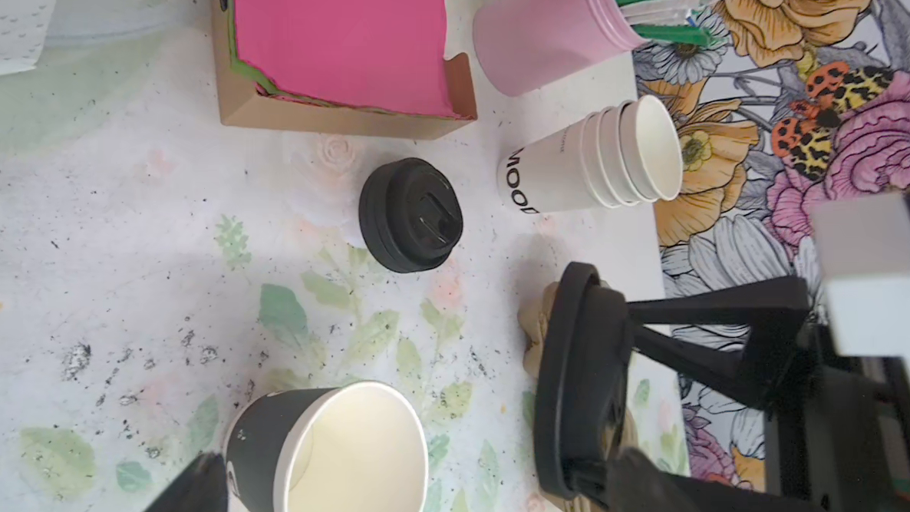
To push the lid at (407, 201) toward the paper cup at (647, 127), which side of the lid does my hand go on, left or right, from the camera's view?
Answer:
left
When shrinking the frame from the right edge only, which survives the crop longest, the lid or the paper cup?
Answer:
the lid
